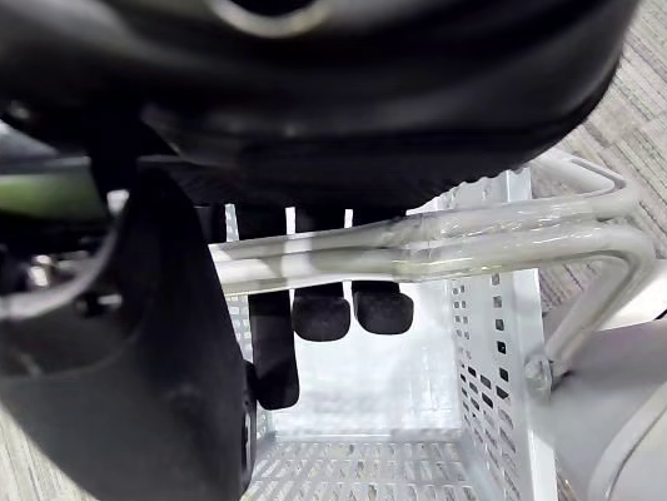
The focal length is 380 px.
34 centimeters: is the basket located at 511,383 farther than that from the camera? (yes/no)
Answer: No
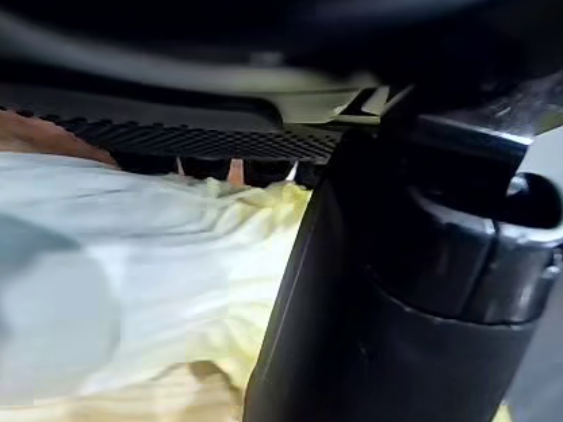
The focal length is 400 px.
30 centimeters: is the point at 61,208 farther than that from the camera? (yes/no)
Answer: No
